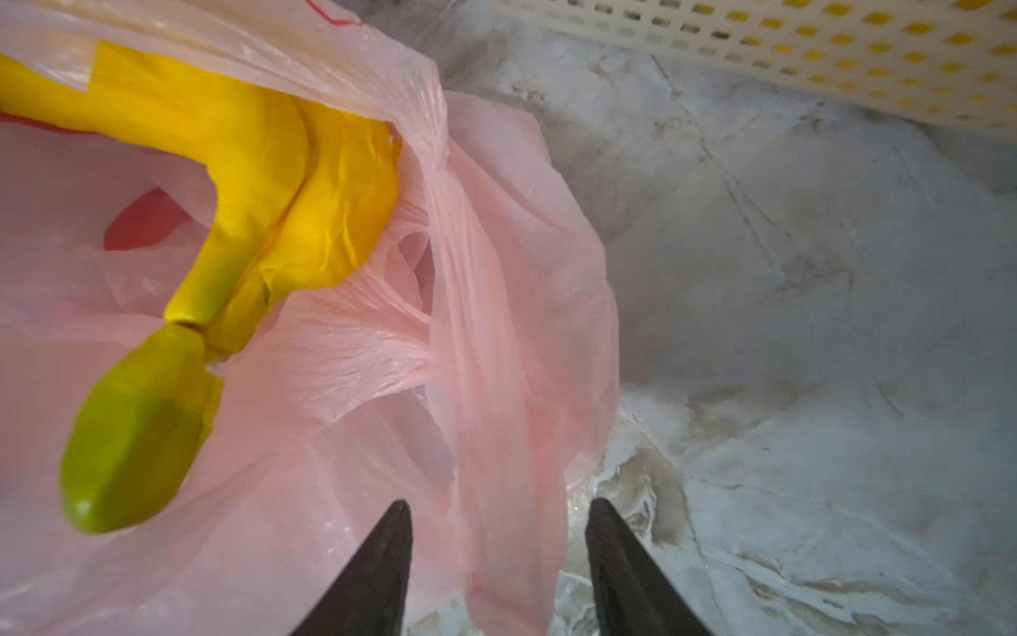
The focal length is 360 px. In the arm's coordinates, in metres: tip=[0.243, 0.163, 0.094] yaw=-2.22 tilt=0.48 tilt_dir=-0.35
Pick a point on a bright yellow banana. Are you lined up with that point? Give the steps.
Bright yellow banana: pixel (298, 162)
Spot straight below the gripper: (528, 424)
Offset right in the image ~ -0.068 m
Offset up in the image ~ 0.096 m
Image right, in the arm's axes = (cos(yaw), sin(yaw)) = (cos(-2.22), sin(-2.22)) = (-0.605, -0.797)
Image up, in the arm's axes = (-sin(yaw), cos(yaw)) = (0.797, -0.605)
Move = offset right * image right + offset up * image up = -0.068 * (-0.605, -0.797) + 0.096 * (0.797, -0.605) = (0.118, -0.004) m
Goal = tip + move = (0.243, 0.163) + (0.118, -0.004) = (0.361, 0.159) m
Distance to move = sqrt(0.118**2 + (-0.004)**2) = 0.118 m
Lined up (within 0.02 m)? 0.118 >= 0.02, so no
